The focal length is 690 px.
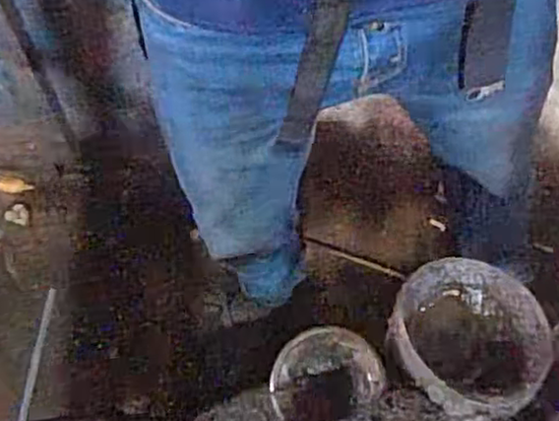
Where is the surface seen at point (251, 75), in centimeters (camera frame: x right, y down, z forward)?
(-2.4, -11.7, 59.1)

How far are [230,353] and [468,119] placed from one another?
52.8cm

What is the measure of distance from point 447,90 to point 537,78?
0.338 ft

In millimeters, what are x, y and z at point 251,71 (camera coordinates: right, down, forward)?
(-24, -118, 580)

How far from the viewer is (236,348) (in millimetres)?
1034

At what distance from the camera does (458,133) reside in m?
0.692

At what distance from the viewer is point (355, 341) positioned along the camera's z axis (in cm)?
53.6

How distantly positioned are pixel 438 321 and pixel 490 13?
0.250m

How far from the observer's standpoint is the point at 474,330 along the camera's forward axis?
0.560 m

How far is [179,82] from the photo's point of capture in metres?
0.605

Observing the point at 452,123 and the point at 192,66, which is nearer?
the point at 192,66

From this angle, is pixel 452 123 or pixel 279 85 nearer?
pixel 279 85

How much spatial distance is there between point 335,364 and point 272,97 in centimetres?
23.2

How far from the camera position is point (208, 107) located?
61.8 cm

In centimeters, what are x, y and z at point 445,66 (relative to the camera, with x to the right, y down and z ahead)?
(14.4, -12.5, 59.3)

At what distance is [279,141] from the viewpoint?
2.104ft

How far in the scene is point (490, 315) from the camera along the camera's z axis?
56.6cm

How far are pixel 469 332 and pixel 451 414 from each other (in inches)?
3.63

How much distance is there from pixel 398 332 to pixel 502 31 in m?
0.254

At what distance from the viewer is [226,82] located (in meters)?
0.598
